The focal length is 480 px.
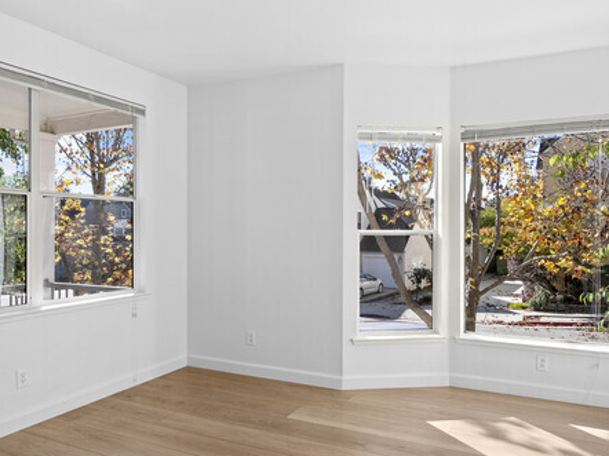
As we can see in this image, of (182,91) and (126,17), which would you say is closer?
(126,17)

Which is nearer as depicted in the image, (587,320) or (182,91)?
(587,320)

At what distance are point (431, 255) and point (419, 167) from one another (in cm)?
71

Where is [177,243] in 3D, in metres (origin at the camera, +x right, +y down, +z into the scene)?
(-1.13, 0.14, 4.35)

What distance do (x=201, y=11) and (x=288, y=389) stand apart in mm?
2723

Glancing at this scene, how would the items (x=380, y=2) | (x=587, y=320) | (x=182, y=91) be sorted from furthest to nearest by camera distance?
(x=182, y=91) → (x=587, y=320) → (x=380, y=2)

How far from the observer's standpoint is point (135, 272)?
13.2 ft

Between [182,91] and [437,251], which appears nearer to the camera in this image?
[437,251]

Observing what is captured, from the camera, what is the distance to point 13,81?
3.11m

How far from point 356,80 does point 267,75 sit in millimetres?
773

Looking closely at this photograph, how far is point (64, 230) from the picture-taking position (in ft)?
11.5

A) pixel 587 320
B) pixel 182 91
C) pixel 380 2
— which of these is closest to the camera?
pixel 380 2

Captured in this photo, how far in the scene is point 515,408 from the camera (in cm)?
321

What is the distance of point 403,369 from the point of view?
371cm

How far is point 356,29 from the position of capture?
3.12 meters

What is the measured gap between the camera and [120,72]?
3.84 meters

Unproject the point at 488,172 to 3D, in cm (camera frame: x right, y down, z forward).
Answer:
(144, -43, 367)

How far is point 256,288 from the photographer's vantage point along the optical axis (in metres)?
4.07

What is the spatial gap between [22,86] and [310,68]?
1982mm

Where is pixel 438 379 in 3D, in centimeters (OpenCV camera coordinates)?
(107, 121, 369)

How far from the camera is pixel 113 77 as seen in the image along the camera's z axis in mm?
3779

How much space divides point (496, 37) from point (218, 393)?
10.6ft

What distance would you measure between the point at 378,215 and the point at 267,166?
1014 millimetres
